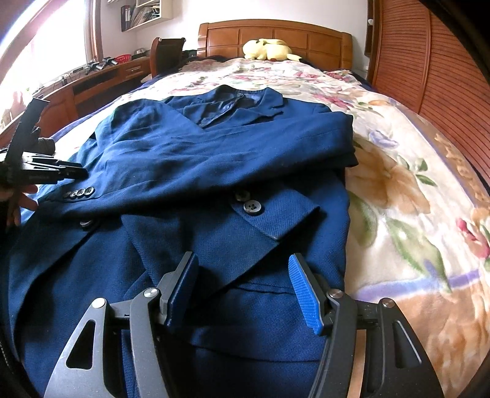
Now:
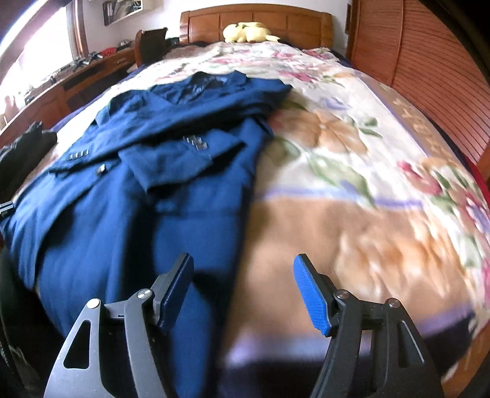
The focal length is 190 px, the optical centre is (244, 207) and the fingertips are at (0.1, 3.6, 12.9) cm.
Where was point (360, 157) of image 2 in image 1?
[428, 218]
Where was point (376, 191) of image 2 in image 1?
[450, 268]
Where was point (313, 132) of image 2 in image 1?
[379, 182]
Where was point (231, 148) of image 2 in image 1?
[304, 219]
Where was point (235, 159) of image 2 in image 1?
[315, 241]
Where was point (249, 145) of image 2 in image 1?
[330, 215]
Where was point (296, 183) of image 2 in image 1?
[388, 274]
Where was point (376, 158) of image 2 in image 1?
[439, 217]
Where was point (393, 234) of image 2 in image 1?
[462, 319]
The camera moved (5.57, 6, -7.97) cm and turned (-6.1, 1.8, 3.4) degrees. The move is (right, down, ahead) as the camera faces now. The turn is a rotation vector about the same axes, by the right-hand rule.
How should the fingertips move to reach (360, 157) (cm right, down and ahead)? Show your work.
In image 1: (428, 218)
Lens distortion: too large to triangulate
Estimated depth ≈ 23.9 cm
Right of the camera ≈ 17.4 cm
Down from the camera ≈ -7.6 cm
From the fingertips = (right, down, depth) - fingertips = (17.4, -7.6, 23.9) - (0.1, 3.6, 12.9) = (17.3, -11.2, 11.0) cm
Would closing now pinch that exact spot? no
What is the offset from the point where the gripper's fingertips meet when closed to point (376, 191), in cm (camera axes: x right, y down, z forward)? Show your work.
In image 1: (450, 268)
Lens distortion: too large to triangulate
Estimated depth ≈ 18.9 cm
Right of the camera ≈ 16.0 cm
Down from the camera ≈ -2.0 cm
From the fingertips = (right, down, depth) - fingertips = (16.0, -2.0, 18.9) - (0.1, 3.6, 12.9) = (15.9, -5.6, 6.0) cm
Would closing now pinch that exact spot? no
